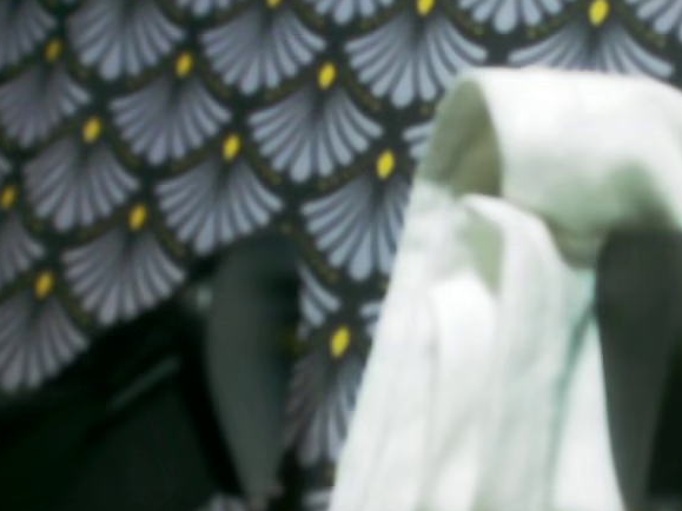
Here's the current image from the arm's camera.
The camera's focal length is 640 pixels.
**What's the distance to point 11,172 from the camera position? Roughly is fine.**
20 cm from the camera.

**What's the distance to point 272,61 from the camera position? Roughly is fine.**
17 cm from the camera.

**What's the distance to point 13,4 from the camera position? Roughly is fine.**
22 cm from the camera.

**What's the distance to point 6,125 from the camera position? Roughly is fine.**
20 cm from the camera.

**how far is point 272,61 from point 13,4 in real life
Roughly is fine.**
Looks like 9 cm.

